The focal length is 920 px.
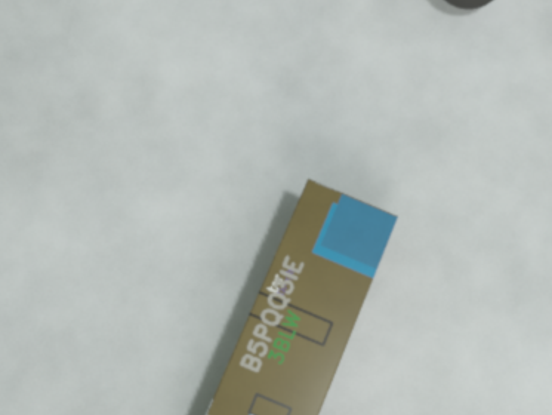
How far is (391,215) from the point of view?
425mm

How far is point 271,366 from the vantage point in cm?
40.6

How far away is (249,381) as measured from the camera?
0.404 meters

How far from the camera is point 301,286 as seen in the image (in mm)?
415

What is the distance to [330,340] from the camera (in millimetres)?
410

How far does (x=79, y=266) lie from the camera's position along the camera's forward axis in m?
0.452

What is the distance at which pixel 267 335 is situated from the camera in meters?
0.409

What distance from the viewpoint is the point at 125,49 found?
0.482 m
